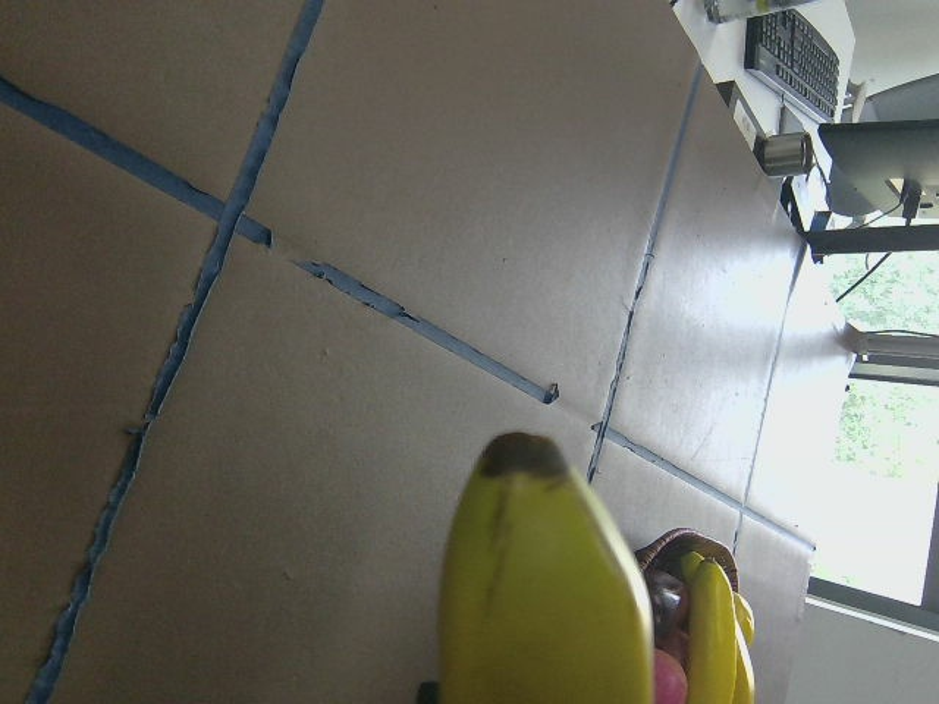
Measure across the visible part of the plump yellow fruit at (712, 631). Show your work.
Actual span ~ 4.2 cm
Endpoints: (689, 631), (735, 631)
Span in the image = 735 - 689 = 46 px
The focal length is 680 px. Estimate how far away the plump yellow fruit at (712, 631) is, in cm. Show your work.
Distance = focal length * actual span / span in the image = 680 * 4.2 / 46 = 62.1 cm
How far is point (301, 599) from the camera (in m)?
0.389
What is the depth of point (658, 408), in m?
0.699
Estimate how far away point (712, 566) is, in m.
0.657
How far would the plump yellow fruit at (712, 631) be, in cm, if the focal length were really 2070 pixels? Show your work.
Distance = focal length * actual span / span in the image = 2070 * 4.2 / 46 = 189.0 cm
